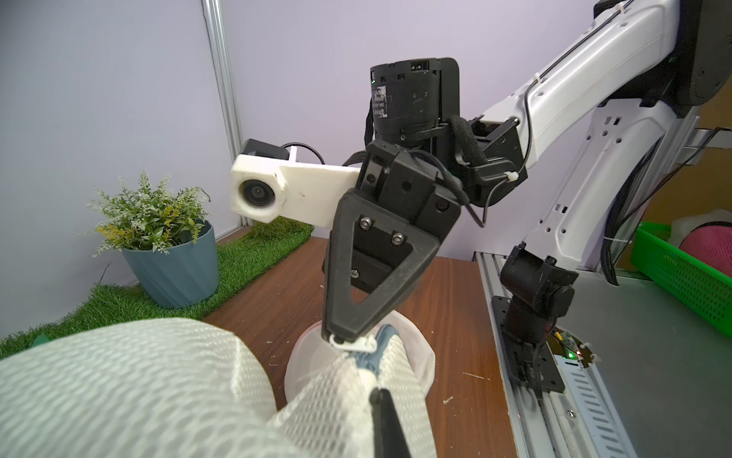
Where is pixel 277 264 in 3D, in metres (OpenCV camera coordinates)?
(-0.214, 0.035, 0.617)

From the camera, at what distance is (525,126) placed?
22.8 centimetres

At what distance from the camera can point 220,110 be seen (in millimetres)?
662

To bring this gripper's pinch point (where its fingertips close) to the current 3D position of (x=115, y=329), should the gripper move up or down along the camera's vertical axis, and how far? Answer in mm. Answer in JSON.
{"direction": "up", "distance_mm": 28}

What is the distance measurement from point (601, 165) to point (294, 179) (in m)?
0.364

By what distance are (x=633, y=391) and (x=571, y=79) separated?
1.293 feet

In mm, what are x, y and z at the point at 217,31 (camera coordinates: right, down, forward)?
(-344, -472, 594)

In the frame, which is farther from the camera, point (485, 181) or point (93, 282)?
point (93, 282)

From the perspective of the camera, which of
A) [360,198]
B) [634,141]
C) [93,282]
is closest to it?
[360,198]

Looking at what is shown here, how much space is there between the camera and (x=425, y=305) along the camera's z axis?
19.79 inches

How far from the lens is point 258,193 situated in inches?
6.83

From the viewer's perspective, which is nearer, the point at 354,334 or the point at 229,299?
the point at 354,334

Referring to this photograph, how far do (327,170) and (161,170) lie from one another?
1.902 feet

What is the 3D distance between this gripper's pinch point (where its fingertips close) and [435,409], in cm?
28.5

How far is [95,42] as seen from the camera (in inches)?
16.73

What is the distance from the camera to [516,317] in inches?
15.96

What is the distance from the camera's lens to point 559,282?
353 mm

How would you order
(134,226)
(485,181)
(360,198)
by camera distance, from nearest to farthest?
(360,198)
(485,181)
(134,226)

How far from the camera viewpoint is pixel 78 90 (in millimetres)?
418

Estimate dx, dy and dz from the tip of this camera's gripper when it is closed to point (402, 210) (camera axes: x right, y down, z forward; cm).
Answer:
(2.2, -7.3, 6.2)

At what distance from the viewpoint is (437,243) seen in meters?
0.148

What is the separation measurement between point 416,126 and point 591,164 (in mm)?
267

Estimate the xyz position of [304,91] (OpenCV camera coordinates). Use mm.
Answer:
(-149, -355, 616)

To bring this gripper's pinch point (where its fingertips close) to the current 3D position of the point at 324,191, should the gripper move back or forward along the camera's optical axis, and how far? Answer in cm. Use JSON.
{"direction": "forward", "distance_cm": 8.5}

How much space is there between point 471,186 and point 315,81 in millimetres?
534

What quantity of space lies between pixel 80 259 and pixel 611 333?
94.2 centimetres

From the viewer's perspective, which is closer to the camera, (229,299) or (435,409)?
(435,409)
